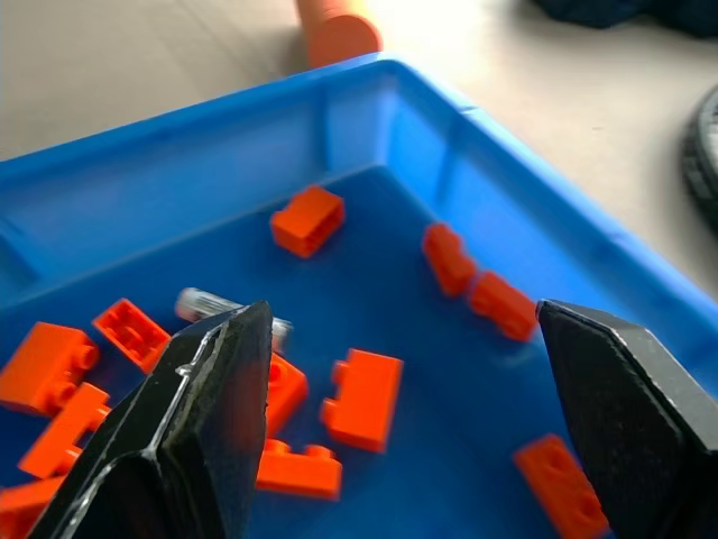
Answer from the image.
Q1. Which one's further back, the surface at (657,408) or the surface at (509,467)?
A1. the surface at (509,467)

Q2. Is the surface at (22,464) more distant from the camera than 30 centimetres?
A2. no

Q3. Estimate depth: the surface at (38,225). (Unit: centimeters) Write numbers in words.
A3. seventeen centimetres

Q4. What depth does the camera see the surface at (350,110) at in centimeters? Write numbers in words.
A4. twenty-one centimetres

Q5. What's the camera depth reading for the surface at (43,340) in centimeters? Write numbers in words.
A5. sixteen centimetres

